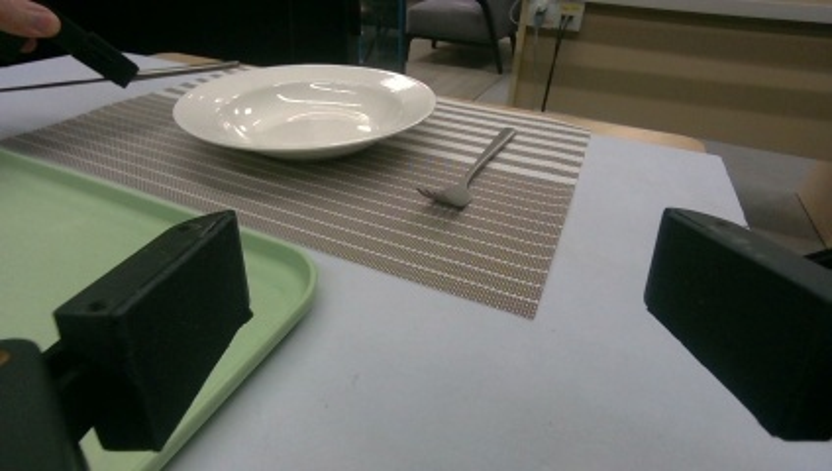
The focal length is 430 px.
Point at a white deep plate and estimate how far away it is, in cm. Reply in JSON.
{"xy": [287, 112], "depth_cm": 40.7}
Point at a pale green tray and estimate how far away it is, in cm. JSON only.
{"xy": [77, 220], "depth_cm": 25.9}
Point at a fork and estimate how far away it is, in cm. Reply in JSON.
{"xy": [454, 195], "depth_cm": 30.1}
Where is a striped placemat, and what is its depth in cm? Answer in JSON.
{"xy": [342, 205], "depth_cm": 29.2}
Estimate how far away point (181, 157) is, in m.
0.34
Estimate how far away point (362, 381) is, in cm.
17.9
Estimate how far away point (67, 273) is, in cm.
22.0
